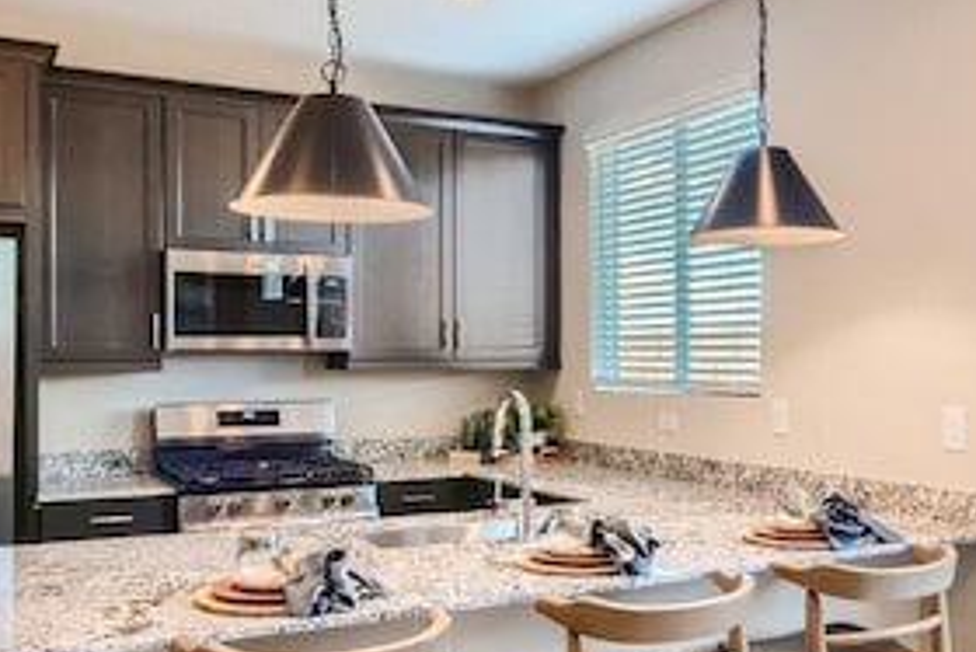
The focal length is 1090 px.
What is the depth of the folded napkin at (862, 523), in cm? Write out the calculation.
Endpoints: (827, 493), (896, 545)
Real span ≈ 22.6 cm
Apparent span = √((896 - 827)² + (545 - 493)²) = 86 px
Distance from the camera = focal length × real span / apparent span = 1090 × 22.6 / 86 = 286.4 cm
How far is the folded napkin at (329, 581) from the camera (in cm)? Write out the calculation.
Endpoints: (284, 590), (386, 590)
Real span ≈ 20.3 cm
Apparent span = 386 - 284 = 102 px
Distance from the camera = focal length × real span / apparent span = 1090 × 20.3 / 102 = 216.9 cm
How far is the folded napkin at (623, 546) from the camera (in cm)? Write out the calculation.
Endpoints: (588, 543), (661, 543)
Real span ≈ 17.0 cm
Apparent span = 661 - 588 = 73 px
Distance from the camera = focal length × real span / apparent span = 1090 × 17.0 / 73 = 253.8 cm
